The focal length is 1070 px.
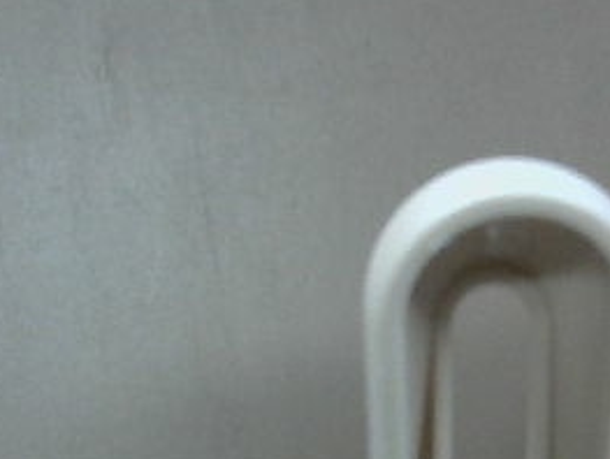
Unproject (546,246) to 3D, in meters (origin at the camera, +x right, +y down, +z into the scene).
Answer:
(0.030, 0.002, 0.131)

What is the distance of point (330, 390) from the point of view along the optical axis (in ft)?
0.825

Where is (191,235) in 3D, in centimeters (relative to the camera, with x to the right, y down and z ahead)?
(-2.7, 0.2, 25.9)

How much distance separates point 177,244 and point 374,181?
49 millimetres

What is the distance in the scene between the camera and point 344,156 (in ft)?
0.847

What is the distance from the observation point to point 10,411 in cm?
25.6

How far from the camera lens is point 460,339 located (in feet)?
0.841

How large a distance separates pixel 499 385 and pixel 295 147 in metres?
0.075

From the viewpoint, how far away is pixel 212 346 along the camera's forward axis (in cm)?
25.4

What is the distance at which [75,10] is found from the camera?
0.887ft

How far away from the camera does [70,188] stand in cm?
26.4

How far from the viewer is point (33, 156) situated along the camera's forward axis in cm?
26.6

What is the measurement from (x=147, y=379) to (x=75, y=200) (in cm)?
4.6

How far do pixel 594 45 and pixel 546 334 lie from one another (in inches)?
5.34

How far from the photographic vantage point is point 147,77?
0.266 meters

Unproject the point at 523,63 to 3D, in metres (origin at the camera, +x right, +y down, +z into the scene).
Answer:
(0.052, -0.039, 0.257)
